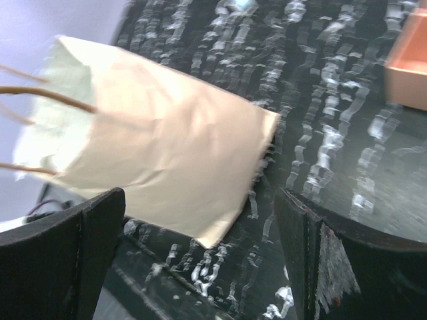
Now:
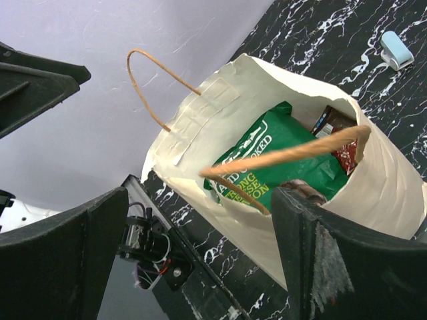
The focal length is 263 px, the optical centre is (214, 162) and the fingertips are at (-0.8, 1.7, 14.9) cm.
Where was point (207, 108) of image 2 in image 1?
[62, 93]
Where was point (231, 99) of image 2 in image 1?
[79, 79]
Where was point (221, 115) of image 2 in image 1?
[79, 95]
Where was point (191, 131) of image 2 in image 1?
[59, 119]
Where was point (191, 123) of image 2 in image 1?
[55, 111]
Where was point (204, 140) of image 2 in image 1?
[78, 123]
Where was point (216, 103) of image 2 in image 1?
[69, 86]
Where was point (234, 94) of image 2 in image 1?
[81, 74]
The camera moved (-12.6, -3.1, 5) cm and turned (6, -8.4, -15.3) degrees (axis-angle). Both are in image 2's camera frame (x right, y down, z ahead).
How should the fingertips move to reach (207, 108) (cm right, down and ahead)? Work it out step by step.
Match in image 1: (62, 93)
Lens distortion: small
Corrected for the turn = (62, 93) rotated by (-6, 8.4, 15.3) degrees = (130, 96)
Parallax in x = 130 - 207 = -77 px
Pixels from centre = 130 - 214 = -84 px
Depth = (focal length × move right - pixels from centre × move ahead) / parallax = (263 × (-12.6) - (-84) × 5) / (-77) = (-3313.8 - (-420)) / (-77) = -2893.8 / (-77) = 37.6 cm
Right of the camera = (x - centre x) × depth / focal length = (207 - 214) × 37.6 / 263 = -1.0 cm
Down from the camera = (y - centre y) × depth / focal length = (108 - 162) × 37.6 / 263 = -7.7 cm
From the fingertips = (right, down, depth) - fingertips = (-1.0, -7.7, 37.6) - (-0.8, 1.7, 14.9) = (-0.2, -9.4, 22.7) cm
Is that point where the fingertips would close? no
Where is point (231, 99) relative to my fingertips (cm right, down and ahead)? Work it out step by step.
Match in image 1: (79, 79)
Lens distortion: small
Corrected for the turn = (79, 79) rotated by (-6, 8.4, 15.3) degrees = (148, 87)
Parallax in x = 148 - 231 = -83 px
Pixels from centre = 148 - 214 = -66 px
Depth = (focal length × move right - pixels from centre × move ahead) / parallax = (263 × (-12.6) - (-66) × 5) / (-83) = (-3313.8 - (-330)) / (-83) = -2983.8 / (-83) = 35.9 cm
Right of the camera = (x - centre x) × depth / focal length = (231 - 214) × 35.9 / 263 = 2.3 cm
Down from the camera = (y - centre y) × depth / focal length = (99 - 162) × 35.9 / 263 = -8.6 cm
From the fingertips = (right, down, depth) - fingertips = (2.3, -8.6, 35.9) - (-0.8, 1.7, 14.9) = (3.1, -10.3, 21.0) cm
Is that point where the fingertips would close? no
